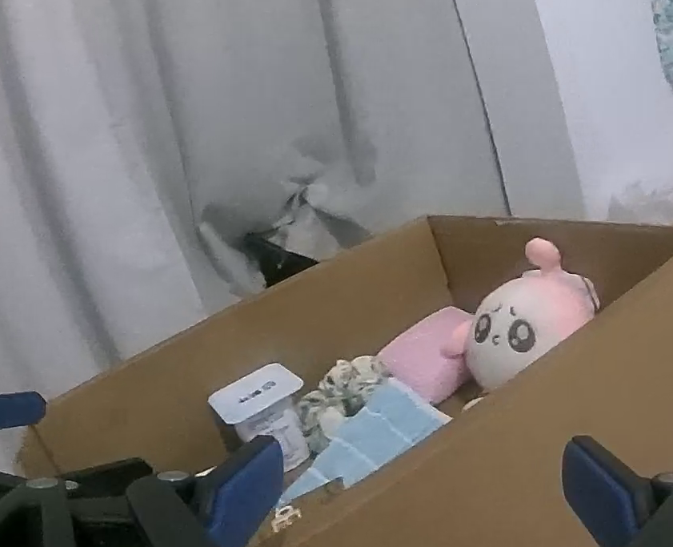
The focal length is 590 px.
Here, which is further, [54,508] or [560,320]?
[560,320]

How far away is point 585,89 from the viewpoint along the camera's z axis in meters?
1.415

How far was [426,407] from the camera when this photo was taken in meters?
0.365

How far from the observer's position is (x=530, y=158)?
1523mm

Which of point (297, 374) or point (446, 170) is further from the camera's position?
point (446, 170)

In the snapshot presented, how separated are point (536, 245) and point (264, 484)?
0.985ft

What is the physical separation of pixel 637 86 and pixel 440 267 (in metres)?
1.392

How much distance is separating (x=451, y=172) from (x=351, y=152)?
0.290 m

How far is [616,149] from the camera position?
1.493 meters

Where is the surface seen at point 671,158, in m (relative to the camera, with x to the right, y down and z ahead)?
(1.032, -0.376, 1.624)

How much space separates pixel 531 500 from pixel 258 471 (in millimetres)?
132

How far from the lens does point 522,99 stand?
1468mm

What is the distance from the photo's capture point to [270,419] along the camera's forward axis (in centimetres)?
37.5

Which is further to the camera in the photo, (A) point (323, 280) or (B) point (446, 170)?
(B) point (446, 170)

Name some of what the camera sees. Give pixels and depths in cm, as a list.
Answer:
- pink plush (522, 327): 33.9 cm

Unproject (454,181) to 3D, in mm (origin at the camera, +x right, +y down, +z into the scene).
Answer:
(334, -265, 1664)

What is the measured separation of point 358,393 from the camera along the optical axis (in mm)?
395

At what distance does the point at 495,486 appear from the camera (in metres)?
0.193
